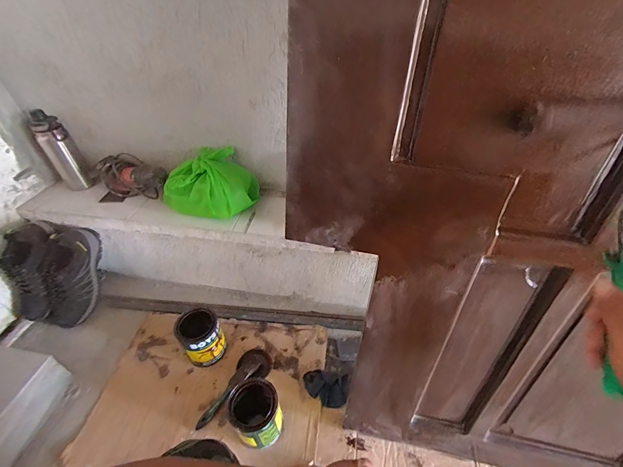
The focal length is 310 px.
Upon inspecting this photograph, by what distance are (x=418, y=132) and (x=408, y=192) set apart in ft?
0.240

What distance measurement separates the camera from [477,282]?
1.447 feet

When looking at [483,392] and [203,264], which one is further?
[203,264]

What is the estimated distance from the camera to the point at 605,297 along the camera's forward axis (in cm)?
28.2

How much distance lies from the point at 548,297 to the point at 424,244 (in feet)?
0.628

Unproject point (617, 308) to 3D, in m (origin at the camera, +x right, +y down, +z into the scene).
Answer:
(0.269, 0.066, 0.271)

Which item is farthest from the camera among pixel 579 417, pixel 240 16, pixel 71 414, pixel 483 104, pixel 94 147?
pixel 94 147

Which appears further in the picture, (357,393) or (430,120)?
(357,393)

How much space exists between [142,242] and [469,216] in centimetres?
88.7

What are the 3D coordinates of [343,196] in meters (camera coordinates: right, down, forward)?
(0.042, -0.049, 0.408)

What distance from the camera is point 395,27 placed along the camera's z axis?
1.003 feet

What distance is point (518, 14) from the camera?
29.0 cm

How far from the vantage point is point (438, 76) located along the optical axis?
0.324 m

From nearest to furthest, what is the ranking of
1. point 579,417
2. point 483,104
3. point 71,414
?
1. point 483,104
2. point 579,417
3. point 71,414

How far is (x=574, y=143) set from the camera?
328mm

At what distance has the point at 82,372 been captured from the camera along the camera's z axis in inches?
34.11

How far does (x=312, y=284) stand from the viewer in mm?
931

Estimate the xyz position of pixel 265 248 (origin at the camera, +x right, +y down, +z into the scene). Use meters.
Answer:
(-0.126, 0.040, 0.833)

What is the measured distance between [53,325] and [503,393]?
1.185 meters

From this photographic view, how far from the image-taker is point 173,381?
825 millimetres

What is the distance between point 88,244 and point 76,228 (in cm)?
7.9

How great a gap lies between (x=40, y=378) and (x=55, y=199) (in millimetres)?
503

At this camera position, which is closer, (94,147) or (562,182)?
(562,182)
